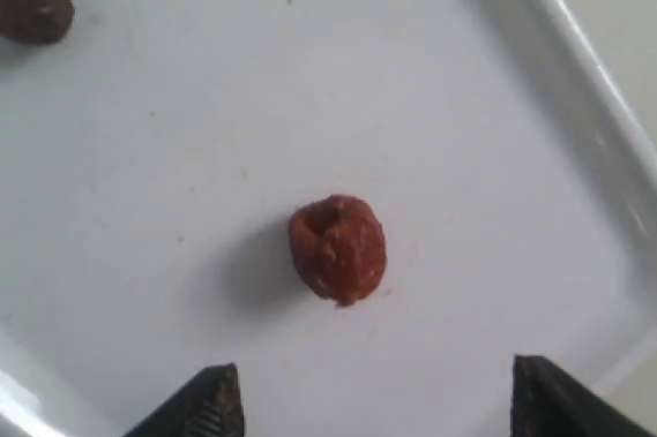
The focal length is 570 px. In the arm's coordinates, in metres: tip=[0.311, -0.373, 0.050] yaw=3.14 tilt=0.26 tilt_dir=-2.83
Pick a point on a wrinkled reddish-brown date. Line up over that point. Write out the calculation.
Wrinkled reddish-brown date: at (337, 236)
Going straight down, the gripper lands at: (327, 307)
Offset right in the picture ≈ -0.001 m
Offset up in the picture ≈ 0.028 m
Picture right, in the arm's axes = (cos(yaw), sin(yaw)) = (cos(3.14), sin(3.14)) = (-1.000, 0.002)
Picture up, in the arm's axes = (-sin(yaw), cos(yaw)) = (-0.002, -1.000)
Move = offset right × picture right + offset up × picture up = -0.001 × (-1.000, 0.002) + 0.028 × (-0.002, -1.000) = (0.001, -0.028) m
New position = tip + move = (0.311, -0.373) + (0.001, -0.028) = (0.312, -0.401) m
Distance to move = √(0.001² + (-0.028)²) = 0.028 m
Lined up to begin with (within 0.02 m)? 0.028 ≥ 0.02, so no
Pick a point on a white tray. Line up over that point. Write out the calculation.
White tray: at (165, 135)
Going straight down, the gripper lands at: (327, 307)
Offset right in the picture ≈ -0.041 m
Offset up in the picture ≈ 0.051 m
Picture right, in the arm's axes = (cos(yaw), sin(yaw)) = (cos(3.14), sin(3.14)) = (-1.000, 0.002)
Picture up, in the arm's axes = (-sin(yaw), cos(yaw)) = (-0.002, -1.000)
Move = offset right × picture right + offset up × picture up = -0.041 × (-1.000, 0.002) + 0.051 × (-0.002, -1.000) = (0.041, -0.051) m
New position = tip + move = (0.311, -0.373) + (0.041, -0.051) = (0.352, -0.424) m
Distance to move = √(0.041² + (-0.051)²) = 0.065 m
Lined up to begin with (within 0.02 m)? 0.065 ≥ 0.02, so no
